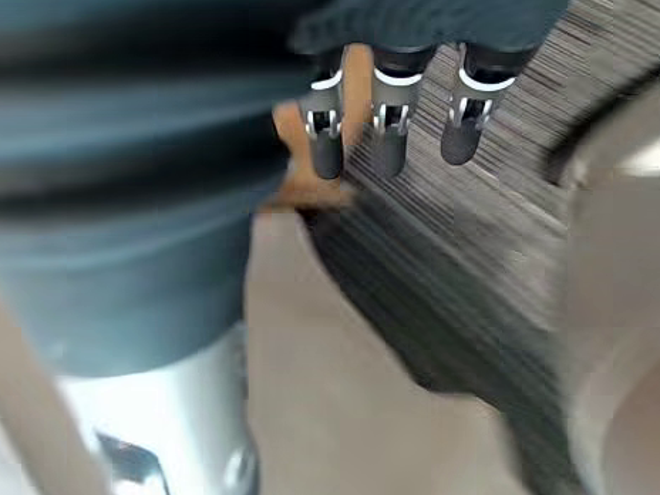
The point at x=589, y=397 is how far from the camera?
0.169 metres
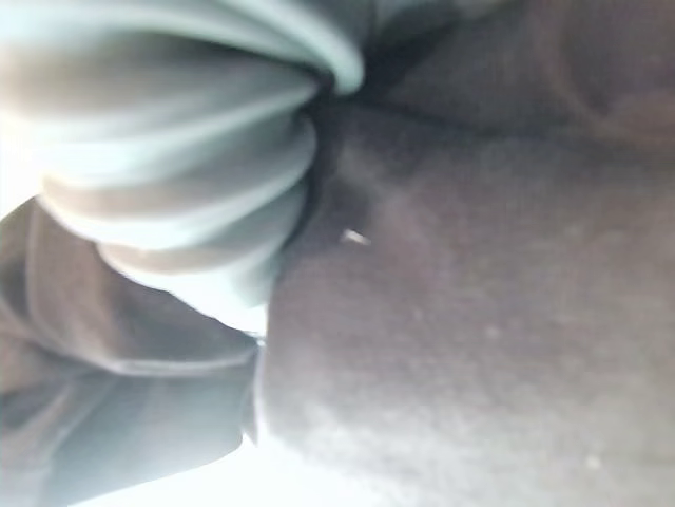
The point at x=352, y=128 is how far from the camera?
0.069 metres
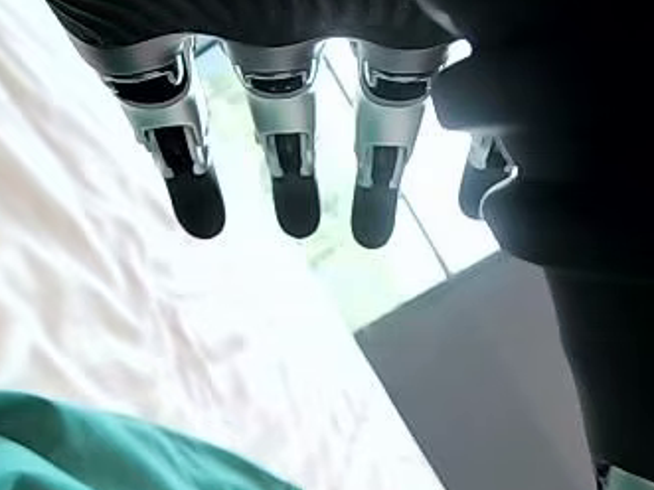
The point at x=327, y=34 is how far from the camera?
0.097 metres
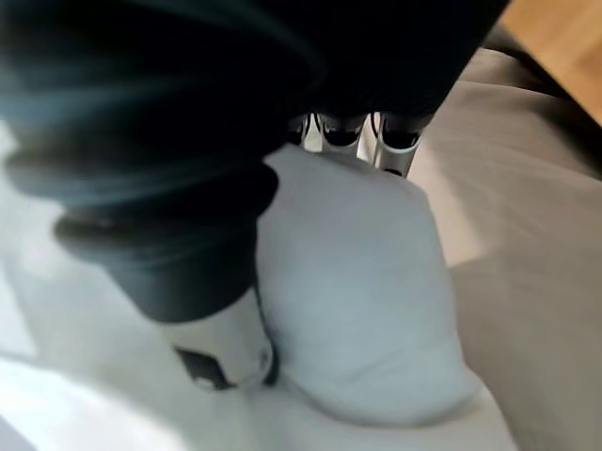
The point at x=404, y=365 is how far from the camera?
0.085 metres
